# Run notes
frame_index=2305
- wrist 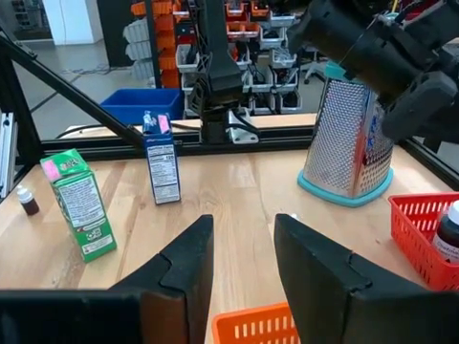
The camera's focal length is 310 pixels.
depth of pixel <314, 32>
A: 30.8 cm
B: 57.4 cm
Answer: A
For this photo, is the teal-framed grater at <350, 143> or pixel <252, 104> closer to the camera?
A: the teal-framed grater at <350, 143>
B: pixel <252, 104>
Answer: A
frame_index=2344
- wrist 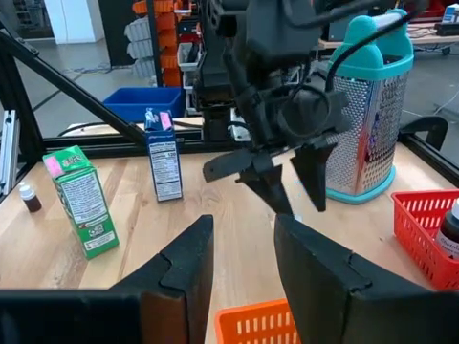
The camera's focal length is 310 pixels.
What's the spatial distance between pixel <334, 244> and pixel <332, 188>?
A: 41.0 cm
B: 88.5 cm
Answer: A
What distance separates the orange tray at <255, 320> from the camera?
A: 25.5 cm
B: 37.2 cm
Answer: A
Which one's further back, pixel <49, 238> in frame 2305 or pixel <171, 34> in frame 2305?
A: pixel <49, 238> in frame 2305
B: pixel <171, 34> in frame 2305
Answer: B
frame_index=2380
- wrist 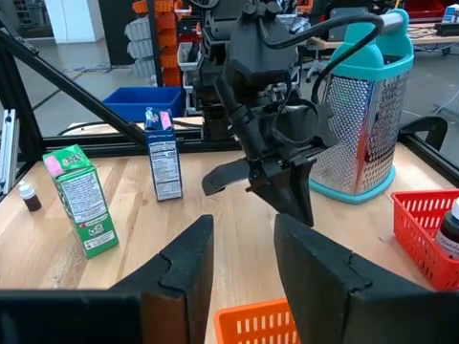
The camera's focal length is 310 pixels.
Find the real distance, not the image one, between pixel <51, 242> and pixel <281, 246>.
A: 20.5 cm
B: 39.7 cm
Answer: B
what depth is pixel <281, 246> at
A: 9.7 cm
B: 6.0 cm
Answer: A
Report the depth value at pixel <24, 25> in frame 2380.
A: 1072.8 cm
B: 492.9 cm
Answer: B
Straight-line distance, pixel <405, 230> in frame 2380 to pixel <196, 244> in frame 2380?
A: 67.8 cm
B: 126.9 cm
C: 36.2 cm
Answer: C
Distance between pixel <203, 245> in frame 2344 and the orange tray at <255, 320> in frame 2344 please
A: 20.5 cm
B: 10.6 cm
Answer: A
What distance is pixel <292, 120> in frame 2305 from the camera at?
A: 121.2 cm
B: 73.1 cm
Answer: B
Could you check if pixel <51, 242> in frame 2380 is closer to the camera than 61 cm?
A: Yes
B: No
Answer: A
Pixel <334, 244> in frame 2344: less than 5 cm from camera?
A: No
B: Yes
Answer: A
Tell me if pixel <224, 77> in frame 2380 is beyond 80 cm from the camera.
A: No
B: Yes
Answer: A
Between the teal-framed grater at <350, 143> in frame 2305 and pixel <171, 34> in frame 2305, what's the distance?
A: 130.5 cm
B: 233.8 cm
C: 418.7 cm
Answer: B
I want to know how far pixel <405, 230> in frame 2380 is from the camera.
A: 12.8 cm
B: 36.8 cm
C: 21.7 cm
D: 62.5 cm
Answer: B
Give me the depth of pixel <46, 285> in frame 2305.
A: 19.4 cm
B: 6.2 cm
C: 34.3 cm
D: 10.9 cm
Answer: C
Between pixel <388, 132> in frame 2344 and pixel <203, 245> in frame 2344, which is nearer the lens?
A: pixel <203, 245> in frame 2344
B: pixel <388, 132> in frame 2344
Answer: A
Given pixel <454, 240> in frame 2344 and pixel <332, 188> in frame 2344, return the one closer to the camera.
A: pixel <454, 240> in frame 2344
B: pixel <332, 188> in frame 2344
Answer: A
